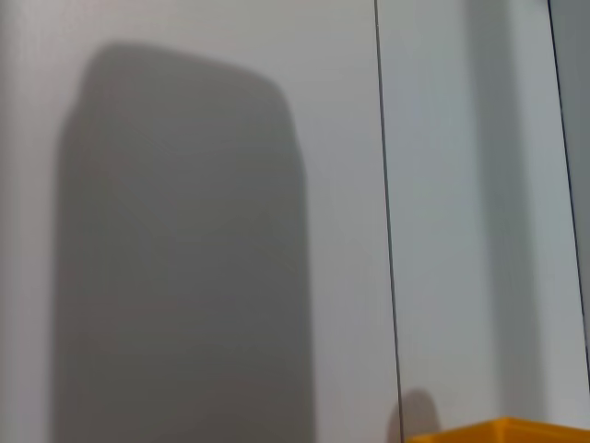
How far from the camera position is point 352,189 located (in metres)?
0.561

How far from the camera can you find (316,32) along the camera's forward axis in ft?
1.863

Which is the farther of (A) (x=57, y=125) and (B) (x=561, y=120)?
(B) (x=561, y=120)

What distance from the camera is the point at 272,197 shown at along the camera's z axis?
0.507m

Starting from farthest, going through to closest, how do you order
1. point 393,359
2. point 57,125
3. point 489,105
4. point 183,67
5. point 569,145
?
1. point 569,145
2. point 489,105
3. point 393,359
4. point 183,67
5. point 57,125

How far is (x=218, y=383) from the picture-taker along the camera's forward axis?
1.492ft

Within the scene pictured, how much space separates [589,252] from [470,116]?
0.285m

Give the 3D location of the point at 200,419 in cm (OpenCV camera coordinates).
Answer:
(-6.9, 15.3, 44.2)

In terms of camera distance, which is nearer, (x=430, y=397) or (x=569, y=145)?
(x=430, y=397)

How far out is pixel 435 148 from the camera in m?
0.641

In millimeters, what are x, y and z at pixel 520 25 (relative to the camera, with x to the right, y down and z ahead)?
(326, -280, 799)

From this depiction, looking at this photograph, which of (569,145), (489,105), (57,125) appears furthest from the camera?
(569,145)

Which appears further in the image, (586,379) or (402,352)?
(586,379)

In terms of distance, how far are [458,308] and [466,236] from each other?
0.280ft

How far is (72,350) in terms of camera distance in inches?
15.63

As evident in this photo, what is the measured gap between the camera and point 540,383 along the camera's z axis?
0.711 meters

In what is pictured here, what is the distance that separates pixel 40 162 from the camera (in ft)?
1.320

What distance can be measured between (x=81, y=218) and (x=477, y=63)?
0.532m

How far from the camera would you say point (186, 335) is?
1.463ft

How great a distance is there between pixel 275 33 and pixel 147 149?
180 millimetres

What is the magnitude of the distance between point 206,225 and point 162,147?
0.240 feet

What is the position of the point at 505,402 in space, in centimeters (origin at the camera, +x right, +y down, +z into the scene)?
(25.2, 20.9, 66.0)

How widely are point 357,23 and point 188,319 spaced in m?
0.362
